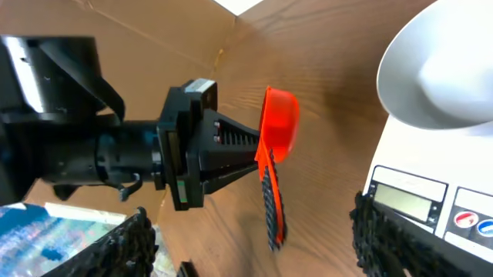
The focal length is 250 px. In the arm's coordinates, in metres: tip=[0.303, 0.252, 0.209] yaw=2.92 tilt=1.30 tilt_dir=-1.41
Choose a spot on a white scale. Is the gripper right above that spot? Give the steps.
White scale: pixel (430, 180)
Where the gripper would land: (285, 239)
Error right in the image ≈ 0.020 m
Error up in the image ≈ 0.077 m
Image right, in the arm's axes = (cos(yaw), sin(yaw)) = (cos(2.92), sin(2.92)) = (-0.976, 0.220)
Image up, in the arm's axes = (-sin(yaw), cos(yaw)) = (-0.220, -0.976)
Move = error right × image right + error up × image up = 0.020 × (-0.976, 0.220) + 0.077 × (-0.220, -0.976) = (-0.036, -0.071) m
Goal = tip + move = (0.303, 0.252) + (-0.036, -0.071) = (0.267, 0.181) m
Distance to move = √((-0.036)² + (-0.071)²) = 0.080 m
Lined up (within 0.02 m)? 0.080 ≥ 0.02, so no
